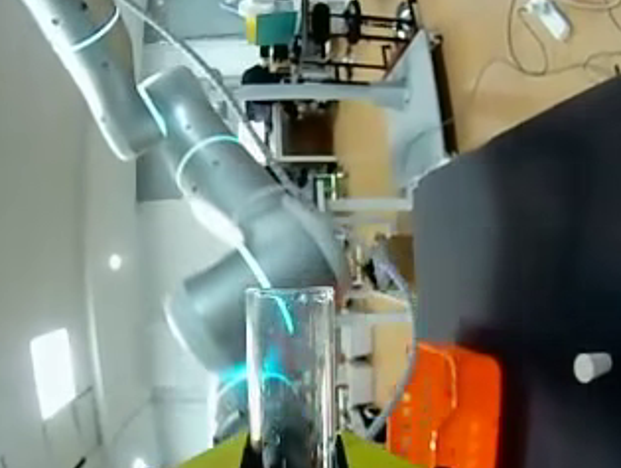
[request] Say the depth of pixel <320, 4>. I need it in m.
[reply] 2.60
[request] Say the depth of pixel <50, 322>. I need it in m.
[reply] 2.75
[request] Say the depth of pixel <578, 60>. I need it in m.
[reply] 1.08
[request] Say the depth of pixel <618, 263>. I need it in m.
[reply] 0.25
[request] Say the depth of pixel <87, 421>. I need it in m.
[reply] 3.11
[request] Say the depth of pixel <340, 85>. I need it in m.
[reply] 2.37
